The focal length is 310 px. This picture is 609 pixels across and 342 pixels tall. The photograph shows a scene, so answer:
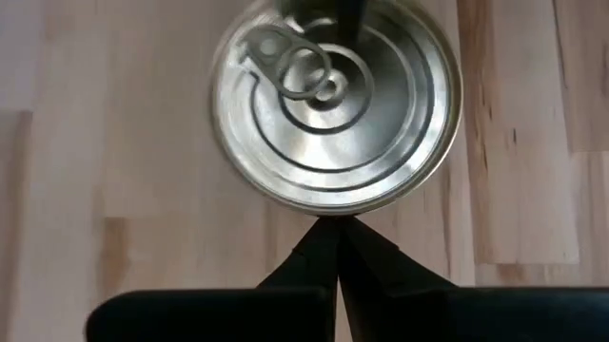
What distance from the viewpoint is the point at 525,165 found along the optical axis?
14.0cm

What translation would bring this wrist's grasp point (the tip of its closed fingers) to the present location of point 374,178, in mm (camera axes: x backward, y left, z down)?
(-7, -13, -16)

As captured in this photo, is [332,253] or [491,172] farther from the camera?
[491,172]

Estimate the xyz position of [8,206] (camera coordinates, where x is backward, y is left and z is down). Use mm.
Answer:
(-157, 156, 18)

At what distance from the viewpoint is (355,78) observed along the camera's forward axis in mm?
117

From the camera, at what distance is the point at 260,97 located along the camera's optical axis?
0.386ft

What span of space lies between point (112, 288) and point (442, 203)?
0.161m

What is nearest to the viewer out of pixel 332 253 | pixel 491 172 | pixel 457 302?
pixel 457 302

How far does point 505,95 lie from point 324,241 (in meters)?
0.123

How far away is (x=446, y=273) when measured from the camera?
0.447ft

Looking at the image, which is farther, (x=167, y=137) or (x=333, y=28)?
(x=167, y=137)

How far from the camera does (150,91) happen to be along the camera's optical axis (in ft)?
0.522

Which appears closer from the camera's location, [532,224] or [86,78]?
[532,224]

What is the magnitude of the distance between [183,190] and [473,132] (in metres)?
0.142

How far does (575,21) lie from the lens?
0.482 feet

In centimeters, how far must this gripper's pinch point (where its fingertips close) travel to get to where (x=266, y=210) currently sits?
4.8

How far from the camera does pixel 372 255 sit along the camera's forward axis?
72mm

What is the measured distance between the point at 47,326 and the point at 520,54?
263 mm

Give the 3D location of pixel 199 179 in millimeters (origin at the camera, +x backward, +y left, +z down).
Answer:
(-151, 55, 4)

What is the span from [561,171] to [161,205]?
0.188 metres

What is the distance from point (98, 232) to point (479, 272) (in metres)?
0.181

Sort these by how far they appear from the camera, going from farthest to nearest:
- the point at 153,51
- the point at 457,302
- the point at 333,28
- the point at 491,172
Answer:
1. the point at 153,51
2. the point at 491,172
3. the point at 333,28
4. the point at 457,302

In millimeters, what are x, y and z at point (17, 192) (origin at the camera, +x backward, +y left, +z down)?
(-157, 151, 11)

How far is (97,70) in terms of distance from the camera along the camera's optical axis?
0.163m

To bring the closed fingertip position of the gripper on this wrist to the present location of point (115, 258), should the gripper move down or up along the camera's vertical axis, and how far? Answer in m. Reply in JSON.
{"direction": "down", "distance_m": 0.024}

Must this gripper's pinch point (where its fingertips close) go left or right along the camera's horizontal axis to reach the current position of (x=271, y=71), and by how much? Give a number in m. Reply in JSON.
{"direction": "left", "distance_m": 0.025}

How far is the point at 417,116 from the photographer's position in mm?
117
